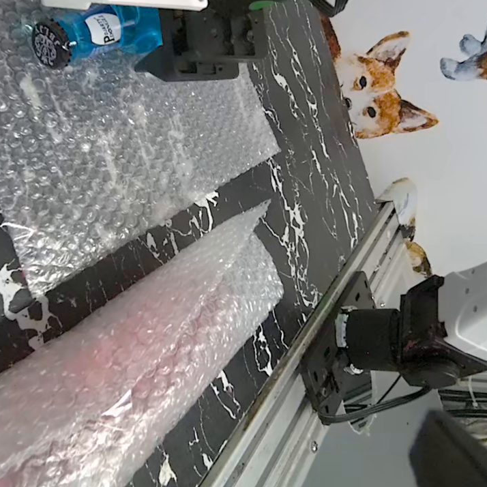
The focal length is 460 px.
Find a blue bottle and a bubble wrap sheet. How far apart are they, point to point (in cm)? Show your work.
Blue bottle: at (104, 29), depth ≈ 27.2 cm
Bubble wrap sheet: at (76, 413), depth ≈ 20.8 cm
Gap across the image ≈ 18.3 cm
Depth gap = 27.2 - 20.8 = 6.4 cm
Total distance = √(gap across the image² + depth gap²) = √(18.3² + 6.4²) = 19.4 cm
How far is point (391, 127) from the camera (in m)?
0.739
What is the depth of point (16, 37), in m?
0.288
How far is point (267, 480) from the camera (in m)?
0.391
